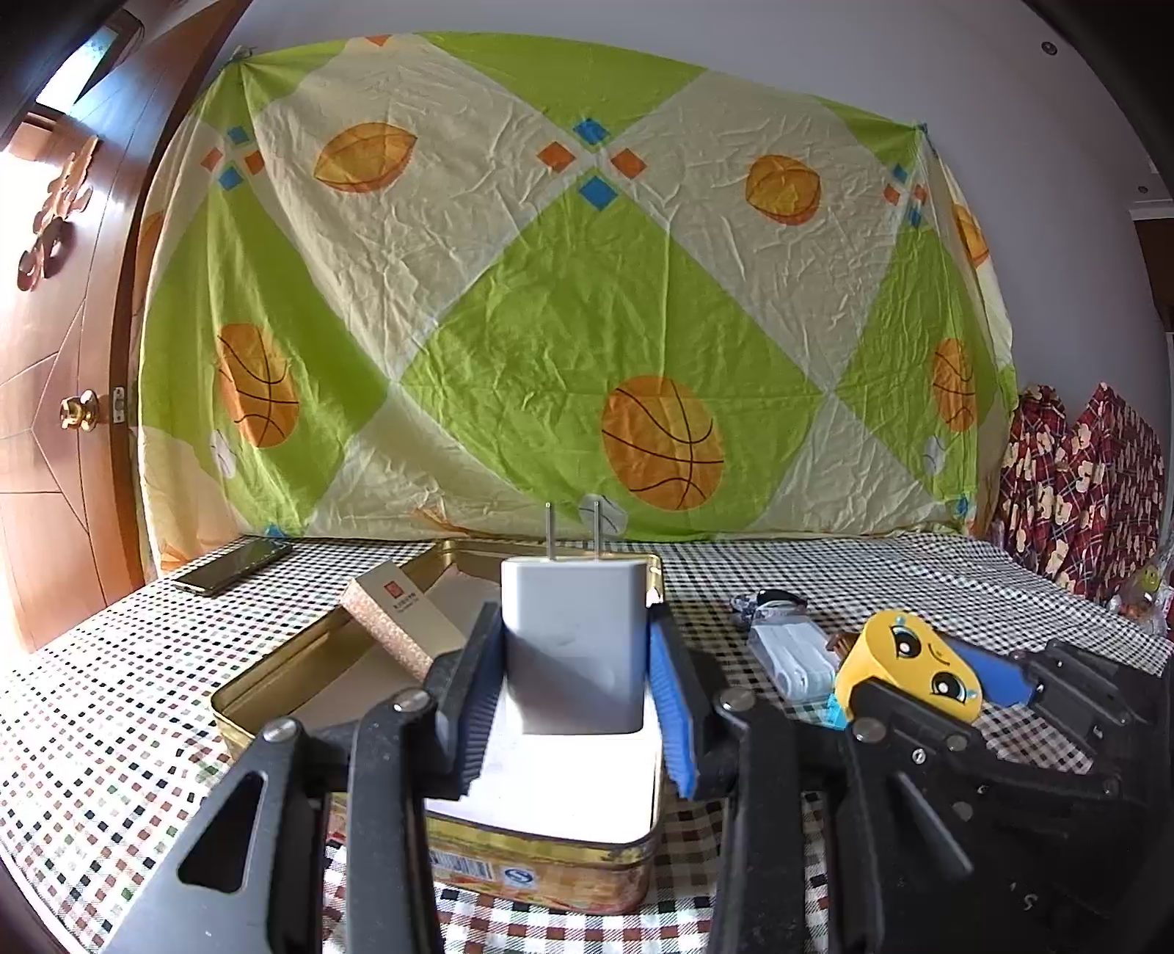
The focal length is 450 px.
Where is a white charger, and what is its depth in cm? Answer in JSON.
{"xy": [572, 614], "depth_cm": 10.7}
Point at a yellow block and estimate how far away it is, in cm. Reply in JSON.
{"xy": [899, 647], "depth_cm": 12.8}
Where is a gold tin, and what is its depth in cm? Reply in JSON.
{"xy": [556, 872], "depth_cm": 10.4}
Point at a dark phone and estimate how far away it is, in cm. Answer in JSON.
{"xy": [230, 568], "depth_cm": 38.4}
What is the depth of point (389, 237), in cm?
42.8
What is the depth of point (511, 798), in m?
0.17
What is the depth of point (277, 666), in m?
0.19
